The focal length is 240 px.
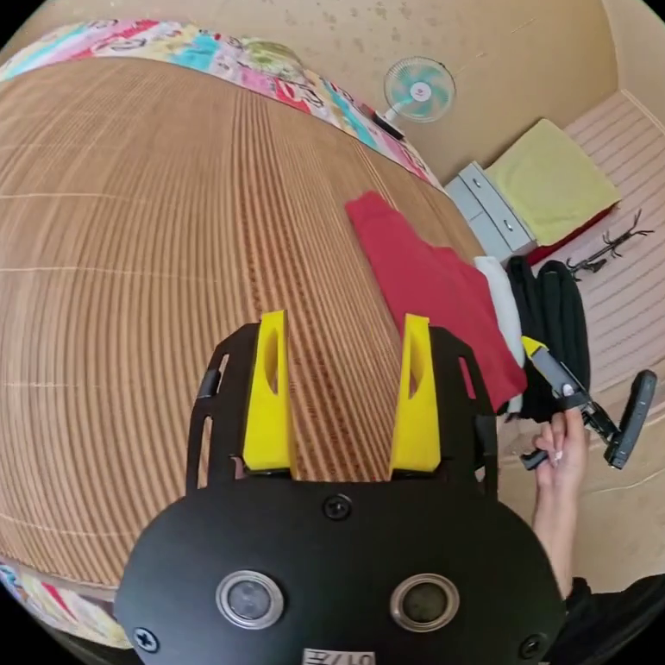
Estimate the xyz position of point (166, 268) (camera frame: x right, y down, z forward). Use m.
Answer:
(-0.163, -0.059, 0.202)

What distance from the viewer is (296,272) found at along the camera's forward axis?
29.7 centimetres

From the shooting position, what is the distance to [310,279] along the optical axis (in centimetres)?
31.0

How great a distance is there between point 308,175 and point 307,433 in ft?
1.469

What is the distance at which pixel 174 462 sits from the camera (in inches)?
5.94

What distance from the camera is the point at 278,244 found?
0.296 m

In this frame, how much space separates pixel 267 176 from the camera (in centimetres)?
34.4

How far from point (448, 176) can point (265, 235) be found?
2.566 m

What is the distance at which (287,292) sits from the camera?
0.909 feet

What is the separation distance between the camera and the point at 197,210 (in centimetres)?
24.4

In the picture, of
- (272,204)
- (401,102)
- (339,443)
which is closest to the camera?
(339,443)

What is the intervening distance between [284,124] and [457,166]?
2.258 m

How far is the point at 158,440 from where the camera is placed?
5.93 inches

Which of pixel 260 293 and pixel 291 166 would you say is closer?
pixel 260 293

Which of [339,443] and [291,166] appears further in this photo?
[291,166]

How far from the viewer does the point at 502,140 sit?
1.505 m

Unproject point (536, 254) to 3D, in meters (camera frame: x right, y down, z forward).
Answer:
(1.867, -0.693, 1.669)

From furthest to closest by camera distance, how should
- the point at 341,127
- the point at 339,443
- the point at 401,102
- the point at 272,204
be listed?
the point at 401,102
the point at 341,127
the point at 272,204
the point at 339,443

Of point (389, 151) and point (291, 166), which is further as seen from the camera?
point (389, 151)

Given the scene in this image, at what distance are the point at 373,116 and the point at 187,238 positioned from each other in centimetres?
150.6

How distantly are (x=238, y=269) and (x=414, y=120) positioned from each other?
62.51 inches

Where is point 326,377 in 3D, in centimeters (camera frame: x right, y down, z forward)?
(-0.7, 4.9, 26.6)

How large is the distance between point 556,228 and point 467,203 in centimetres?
88.5
